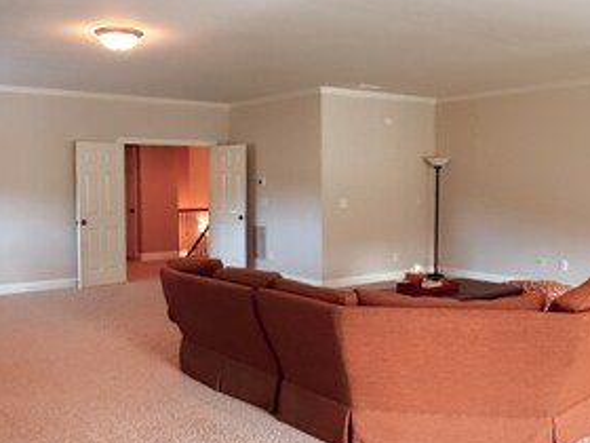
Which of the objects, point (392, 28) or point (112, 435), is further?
point (392, 28)

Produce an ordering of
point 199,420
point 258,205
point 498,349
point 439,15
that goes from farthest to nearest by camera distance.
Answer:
point 258,205 > point 439,15 > point 199,420 > point 498,349

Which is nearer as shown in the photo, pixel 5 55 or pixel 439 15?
pixel 439 15

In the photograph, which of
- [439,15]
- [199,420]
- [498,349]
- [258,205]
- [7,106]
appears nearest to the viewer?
[498,349]

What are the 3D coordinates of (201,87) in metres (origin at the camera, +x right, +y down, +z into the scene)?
(-1.15, -1.62, 7.66)

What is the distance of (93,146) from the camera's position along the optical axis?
8.01 meters

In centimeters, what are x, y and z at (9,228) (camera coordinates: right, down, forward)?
(-347, 9, 752)

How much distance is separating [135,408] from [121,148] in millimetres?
5142

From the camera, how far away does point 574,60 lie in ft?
20.3

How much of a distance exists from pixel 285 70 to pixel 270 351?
3713 millimetres

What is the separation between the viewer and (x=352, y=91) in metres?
8.09

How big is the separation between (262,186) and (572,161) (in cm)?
390

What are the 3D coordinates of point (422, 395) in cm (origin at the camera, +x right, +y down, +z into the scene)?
(62, 86, 315)

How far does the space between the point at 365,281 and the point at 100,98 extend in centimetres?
423

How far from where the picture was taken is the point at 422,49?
562 cm

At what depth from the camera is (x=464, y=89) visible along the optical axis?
321 inches

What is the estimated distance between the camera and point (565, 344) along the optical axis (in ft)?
9.85

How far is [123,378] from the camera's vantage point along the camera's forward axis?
443cm

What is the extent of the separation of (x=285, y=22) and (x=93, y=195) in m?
4.45

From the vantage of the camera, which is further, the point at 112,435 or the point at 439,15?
the point at 439,15

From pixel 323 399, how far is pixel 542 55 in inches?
163

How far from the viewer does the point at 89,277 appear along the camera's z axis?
26.4ft

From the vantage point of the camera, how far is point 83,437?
3416 mm
